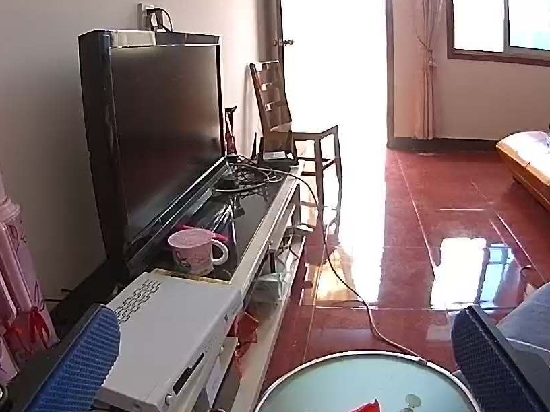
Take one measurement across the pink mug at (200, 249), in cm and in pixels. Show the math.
True size ≈ 12.1 cm
Endpoints: (173, 259), (222, 242)
Size in the image = √((222 - 173)² + (259 - 242)²) = 52 px
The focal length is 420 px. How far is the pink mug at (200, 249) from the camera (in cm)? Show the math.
Distance from the camera = focal length · true size / size in the image = 420 · 12.1 / 52 = 97.7 cm
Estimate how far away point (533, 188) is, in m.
2.149
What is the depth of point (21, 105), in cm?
69.4
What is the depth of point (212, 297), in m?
0.747
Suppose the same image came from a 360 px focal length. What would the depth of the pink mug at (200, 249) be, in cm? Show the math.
Distance from the camera = focal length · true size / size in the image = 360 · 12.1 / 52 = 83.8 cm
